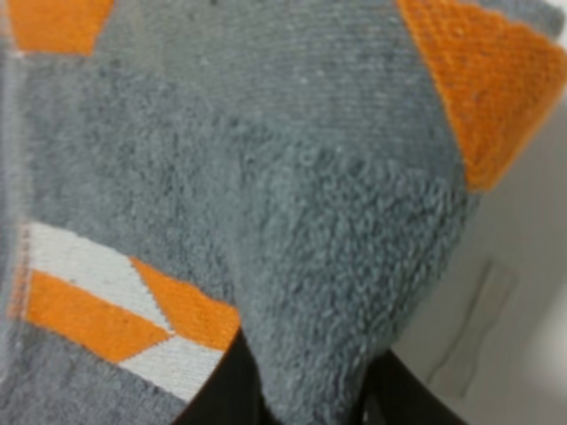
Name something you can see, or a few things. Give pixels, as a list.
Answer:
- towel (292,177)

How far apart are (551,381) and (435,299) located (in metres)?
0.037

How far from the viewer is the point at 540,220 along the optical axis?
14.0 centimetres

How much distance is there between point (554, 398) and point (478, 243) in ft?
0.155

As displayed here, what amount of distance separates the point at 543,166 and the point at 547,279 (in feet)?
0.097

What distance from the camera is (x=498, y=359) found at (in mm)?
150

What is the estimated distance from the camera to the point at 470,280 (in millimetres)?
148

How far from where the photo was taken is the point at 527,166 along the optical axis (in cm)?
13.8

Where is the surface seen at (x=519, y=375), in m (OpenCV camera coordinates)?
(0.064, 0.044, 0.149)

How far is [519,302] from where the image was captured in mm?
145

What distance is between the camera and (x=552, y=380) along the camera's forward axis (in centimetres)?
14.7

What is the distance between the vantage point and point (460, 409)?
0.510ft

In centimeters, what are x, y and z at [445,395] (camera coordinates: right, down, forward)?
(4.6, 5.2, 15.6)

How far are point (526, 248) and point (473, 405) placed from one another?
48 millimetres

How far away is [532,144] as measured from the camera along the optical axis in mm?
137
